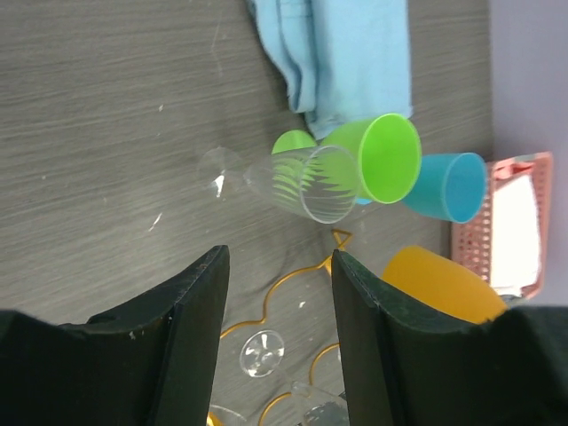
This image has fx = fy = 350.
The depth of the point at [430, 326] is 7cm.
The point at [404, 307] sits 8cm from the camera.
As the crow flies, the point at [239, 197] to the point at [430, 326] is 38cm.
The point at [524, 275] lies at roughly 69cm from the camera.
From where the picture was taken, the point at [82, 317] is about 36cm away.
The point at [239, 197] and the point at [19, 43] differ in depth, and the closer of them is the point at [19, 43].
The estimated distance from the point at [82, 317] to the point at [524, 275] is 77cm.
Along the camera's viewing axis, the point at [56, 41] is 32cm out.
